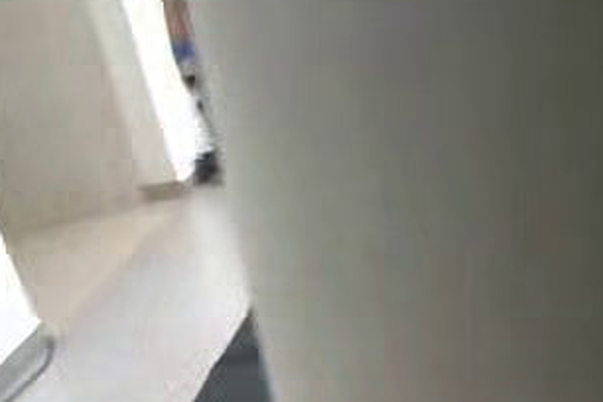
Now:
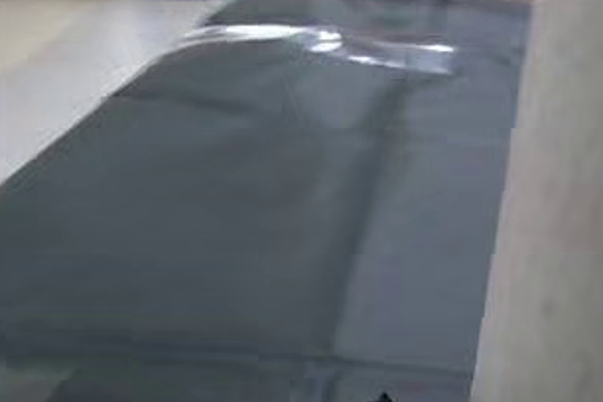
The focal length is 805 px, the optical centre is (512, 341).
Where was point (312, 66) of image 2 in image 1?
hidden
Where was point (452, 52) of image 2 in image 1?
hidden
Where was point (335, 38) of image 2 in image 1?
hidden
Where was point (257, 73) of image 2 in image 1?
hidden
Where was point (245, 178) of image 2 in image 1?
out of view
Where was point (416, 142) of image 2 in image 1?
hidden
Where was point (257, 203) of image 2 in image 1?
out of view
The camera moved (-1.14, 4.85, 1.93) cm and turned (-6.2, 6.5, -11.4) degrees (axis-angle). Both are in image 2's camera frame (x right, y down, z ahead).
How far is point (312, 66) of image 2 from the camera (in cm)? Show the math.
Same point in image 1: hidden, so can't triangulate
Estimated depth: about 48.0 cm
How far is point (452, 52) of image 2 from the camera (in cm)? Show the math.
Same point in image 1: hidden, so can't triangulate
Estimated depth: about 55.3 cm
